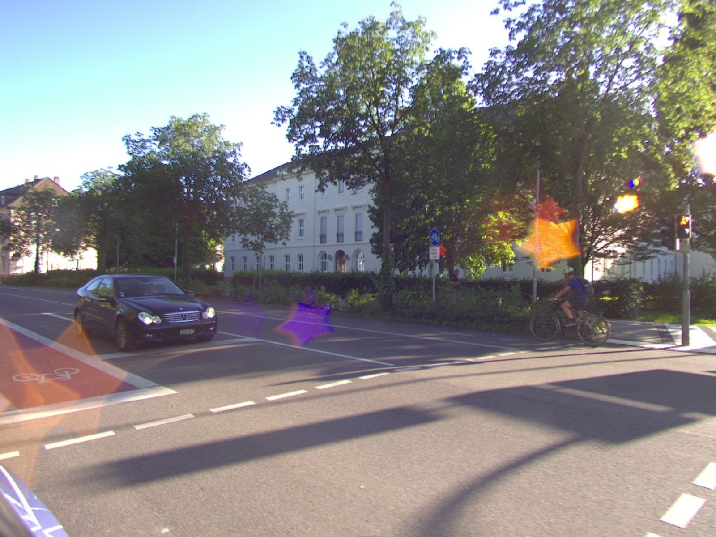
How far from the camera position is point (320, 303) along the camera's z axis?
18.9 m

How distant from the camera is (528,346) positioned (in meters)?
9.50

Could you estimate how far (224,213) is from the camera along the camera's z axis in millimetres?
27196

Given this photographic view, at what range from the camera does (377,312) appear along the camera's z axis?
53.7 feet

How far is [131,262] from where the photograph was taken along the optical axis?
50.6 meters

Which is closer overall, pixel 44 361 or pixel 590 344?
pixel 44 361

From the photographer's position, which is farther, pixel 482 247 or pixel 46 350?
pixel 482 247

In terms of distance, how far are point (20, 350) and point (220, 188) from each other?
1896cm

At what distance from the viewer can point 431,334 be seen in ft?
38.0

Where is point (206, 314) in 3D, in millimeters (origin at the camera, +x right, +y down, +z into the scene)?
(-3021, 883, 8987)

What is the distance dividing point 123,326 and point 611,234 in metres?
19.1

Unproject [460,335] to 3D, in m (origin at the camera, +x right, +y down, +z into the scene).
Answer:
(2.64, 1.67, 11.36)

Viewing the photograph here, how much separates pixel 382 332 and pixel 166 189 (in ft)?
64.8

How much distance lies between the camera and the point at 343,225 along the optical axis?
47762 millimetres

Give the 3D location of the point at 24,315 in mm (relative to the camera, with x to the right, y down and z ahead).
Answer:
(-11350, 1552, 15575)

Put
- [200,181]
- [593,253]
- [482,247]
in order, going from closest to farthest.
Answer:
[593,253] → [482,247] → [200,181]

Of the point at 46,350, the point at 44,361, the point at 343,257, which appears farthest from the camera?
the point at 343,257

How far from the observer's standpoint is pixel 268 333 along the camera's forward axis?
1091cm

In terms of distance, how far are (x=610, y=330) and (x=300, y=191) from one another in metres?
46.3

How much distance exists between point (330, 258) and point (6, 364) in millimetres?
41988

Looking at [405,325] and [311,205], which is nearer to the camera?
[405,325]

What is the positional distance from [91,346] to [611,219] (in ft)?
58.2

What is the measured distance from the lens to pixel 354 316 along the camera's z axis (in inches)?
668
